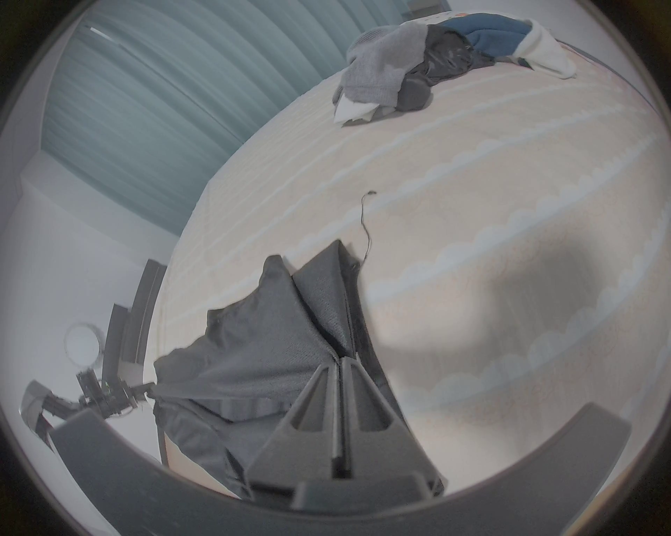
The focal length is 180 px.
Can you tell me whether the spot at (448, 177) or the spot at (204, 166) is closer to the camera? Format: JSON -> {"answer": "spot at (448, 177)"}
Say the depth of the spot at (235, 274). In metres, please. No need to be exact. Format: JSON -> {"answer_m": 0.25}
Camera-wise, the spot at (304, 304) or the spot at (494, 313), which is closer? Format: JSON -> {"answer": "spot at (494, 313)"}
Which has more distance from the camera: the spot at (190, 250) or the spot at (316, 342)? Format: JSON -> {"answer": "spot at (190, 250)"}
